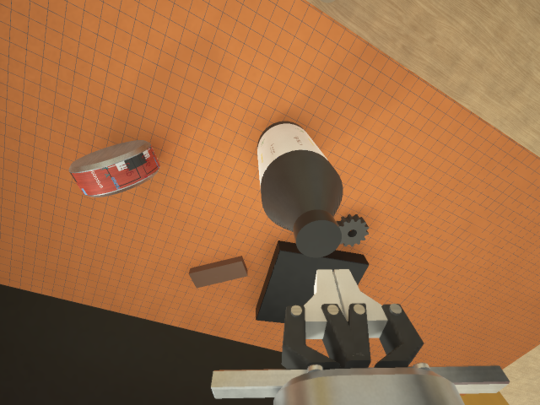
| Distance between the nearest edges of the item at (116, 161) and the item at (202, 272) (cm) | 18.0 centimetres |
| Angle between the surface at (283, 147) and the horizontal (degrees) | 90° |
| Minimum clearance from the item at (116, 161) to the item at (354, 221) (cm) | 25.9 centimetres |
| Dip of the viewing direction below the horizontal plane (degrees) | 61° |
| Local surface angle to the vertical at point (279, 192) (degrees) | 29° |
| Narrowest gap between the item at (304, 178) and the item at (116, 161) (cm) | 11.5 centimetres |
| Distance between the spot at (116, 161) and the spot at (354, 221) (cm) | 31.4 centimetres |
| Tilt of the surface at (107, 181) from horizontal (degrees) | 11° |
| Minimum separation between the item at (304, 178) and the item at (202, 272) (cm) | 15.3 centimetres |
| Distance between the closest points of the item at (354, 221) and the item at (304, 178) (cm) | 10.7 centimetres |
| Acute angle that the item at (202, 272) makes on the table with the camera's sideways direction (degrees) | 14° |
